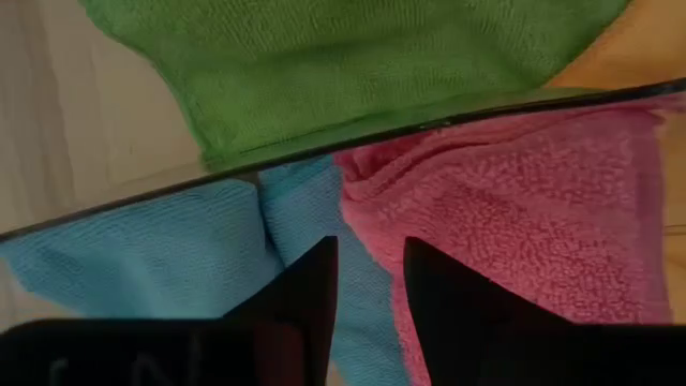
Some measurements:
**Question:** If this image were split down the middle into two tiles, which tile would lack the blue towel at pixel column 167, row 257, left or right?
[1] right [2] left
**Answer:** [1] right

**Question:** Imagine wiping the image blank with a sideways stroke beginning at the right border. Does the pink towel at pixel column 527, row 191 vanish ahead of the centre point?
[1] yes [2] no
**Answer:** [1] yes

